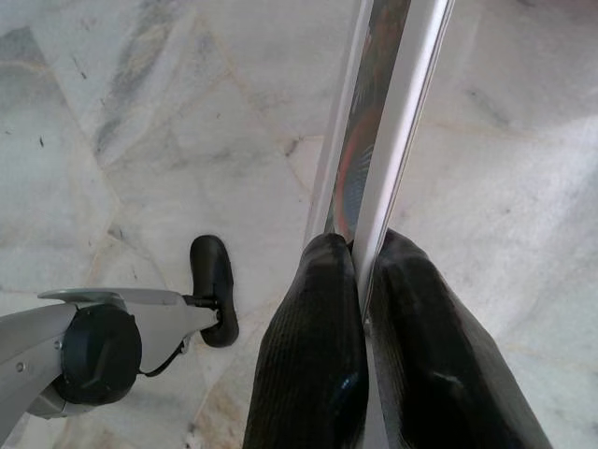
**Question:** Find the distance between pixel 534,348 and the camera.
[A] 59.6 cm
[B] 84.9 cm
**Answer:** [A] 59.6 cm

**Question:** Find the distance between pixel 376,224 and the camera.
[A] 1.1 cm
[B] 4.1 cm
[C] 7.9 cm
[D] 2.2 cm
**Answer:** [C] 7.9 cm

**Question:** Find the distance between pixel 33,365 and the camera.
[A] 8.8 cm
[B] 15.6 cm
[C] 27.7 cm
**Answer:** [C] 27.7 cm

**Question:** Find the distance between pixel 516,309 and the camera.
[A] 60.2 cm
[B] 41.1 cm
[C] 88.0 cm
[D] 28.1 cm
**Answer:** [A] 60.2 cm

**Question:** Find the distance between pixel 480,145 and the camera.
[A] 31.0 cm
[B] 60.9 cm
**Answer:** [B] 60.9 cm

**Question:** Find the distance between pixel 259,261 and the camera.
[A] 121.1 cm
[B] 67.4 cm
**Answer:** [B] 67.4 cm

